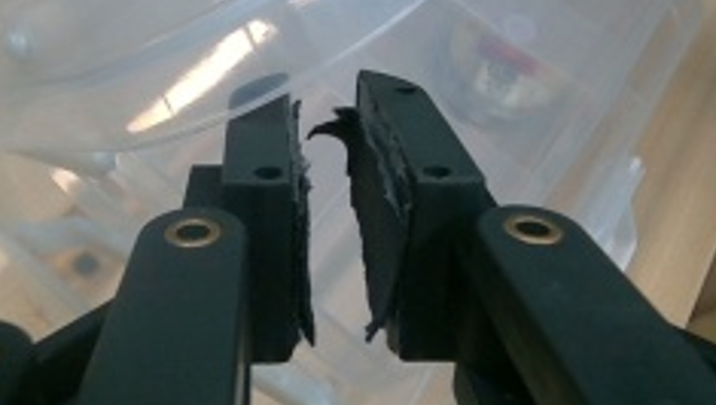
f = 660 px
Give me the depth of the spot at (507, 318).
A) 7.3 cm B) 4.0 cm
A
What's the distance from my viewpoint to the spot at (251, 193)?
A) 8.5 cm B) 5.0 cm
A
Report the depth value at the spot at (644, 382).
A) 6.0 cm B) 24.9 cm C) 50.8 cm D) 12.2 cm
A
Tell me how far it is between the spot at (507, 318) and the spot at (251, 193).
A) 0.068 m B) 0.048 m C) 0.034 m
C
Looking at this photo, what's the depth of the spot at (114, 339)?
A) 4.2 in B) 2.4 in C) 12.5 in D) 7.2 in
B
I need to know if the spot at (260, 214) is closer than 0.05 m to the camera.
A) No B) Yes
A
